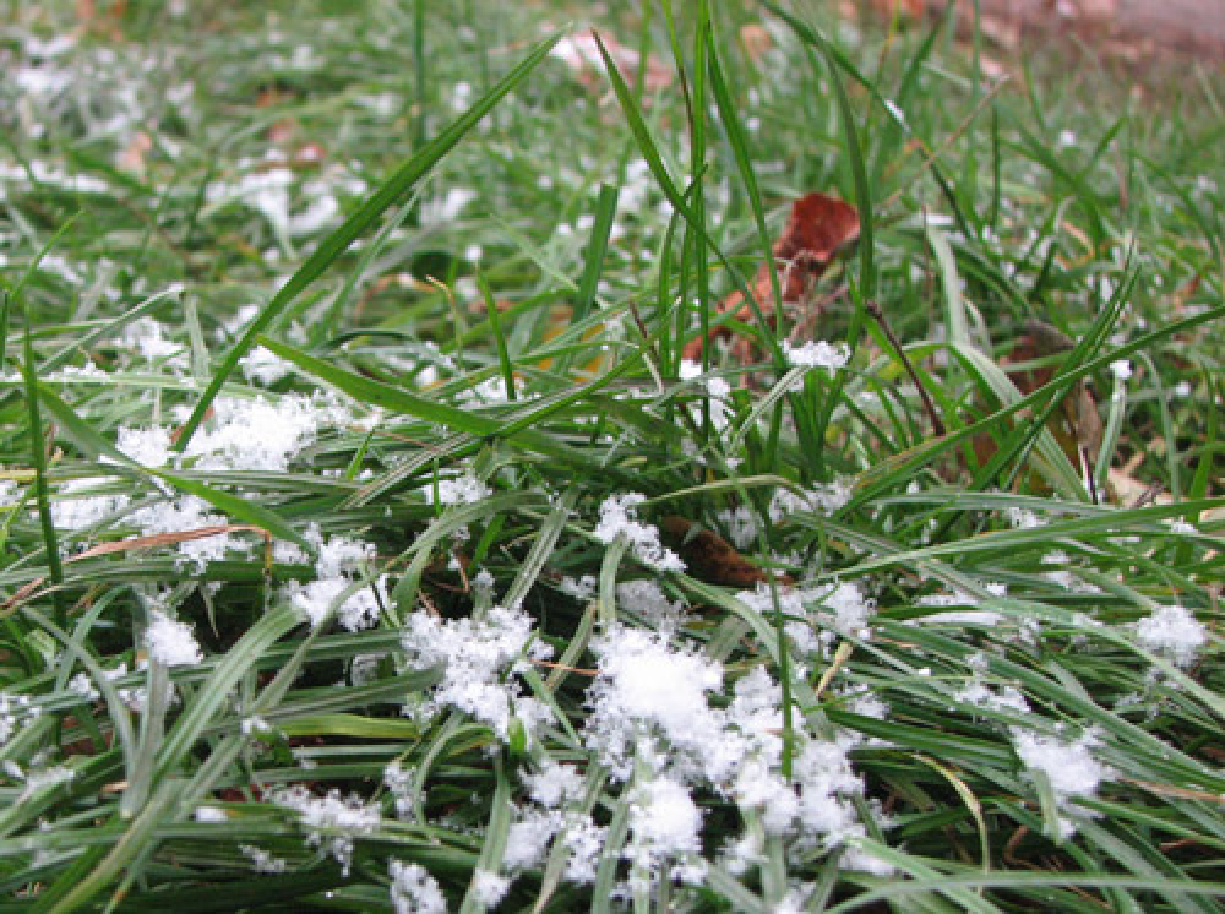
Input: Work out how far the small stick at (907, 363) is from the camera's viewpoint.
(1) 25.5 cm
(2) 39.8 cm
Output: 1
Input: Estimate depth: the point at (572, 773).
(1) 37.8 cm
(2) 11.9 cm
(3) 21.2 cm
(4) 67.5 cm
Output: 3
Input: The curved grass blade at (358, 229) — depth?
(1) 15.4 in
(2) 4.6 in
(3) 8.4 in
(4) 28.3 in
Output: 3
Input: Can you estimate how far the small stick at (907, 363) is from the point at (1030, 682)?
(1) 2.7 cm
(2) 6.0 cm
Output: 2
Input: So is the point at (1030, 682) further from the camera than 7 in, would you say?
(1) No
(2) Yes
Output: 2
